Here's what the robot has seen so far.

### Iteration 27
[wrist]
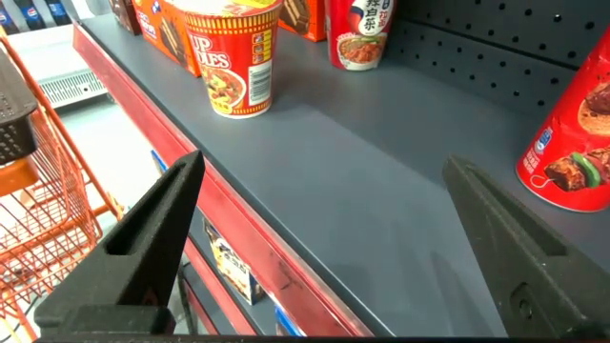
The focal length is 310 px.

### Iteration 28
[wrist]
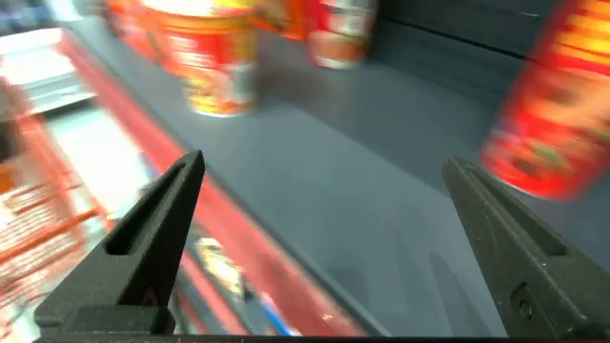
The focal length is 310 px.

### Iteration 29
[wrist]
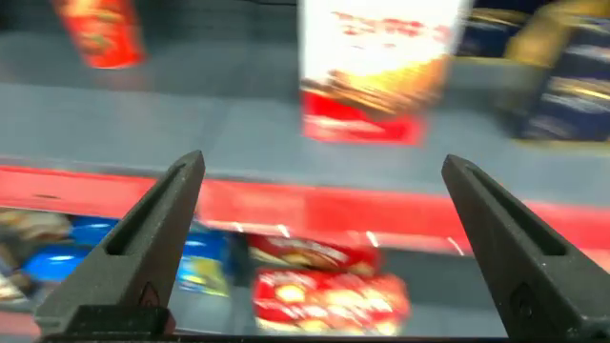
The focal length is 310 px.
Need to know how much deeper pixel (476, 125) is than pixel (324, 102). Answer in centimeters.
by 4.7 centimetres

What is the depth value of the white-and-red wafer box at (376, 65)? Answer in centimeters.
Close to 23.6 centimetres.

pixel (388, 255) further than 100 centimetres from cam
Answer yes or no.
No.

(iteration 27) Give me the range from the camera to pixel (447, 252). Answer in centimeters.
Depth: 20.8 centimetres.

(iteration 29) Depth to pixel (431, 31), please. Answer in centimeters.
It's roughly 21.5 centimetres from the lens.

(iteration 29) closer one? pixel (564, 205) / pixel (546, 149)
I'd say pixel (564, 205).

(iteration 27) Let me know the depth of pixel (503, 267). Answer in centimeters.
Roughly 8.7 centimetres.

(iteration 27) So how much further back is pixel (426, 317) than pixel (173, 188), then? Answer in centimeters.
8.2 centimetres.

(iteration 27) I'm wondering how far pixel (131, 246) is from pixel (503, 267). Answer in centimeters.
The distance is about 10.3 centimetres.

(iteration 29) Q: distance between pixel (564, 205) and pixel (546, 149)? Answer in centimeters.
Somewhere around 6.9 centimetres.

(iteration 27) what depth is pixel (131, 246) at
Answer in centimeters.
That's 8.2 centimetres.

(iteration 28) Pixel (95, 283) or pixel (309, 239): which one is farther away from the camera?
Pixel (309, 239).

